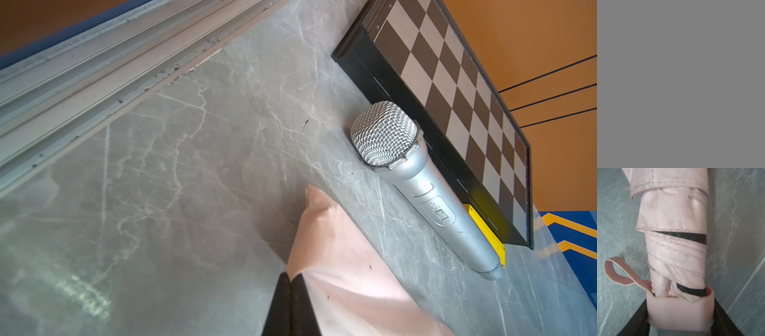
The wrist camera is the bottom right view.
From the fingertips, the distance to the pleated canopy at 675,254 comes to 59 millimeters.
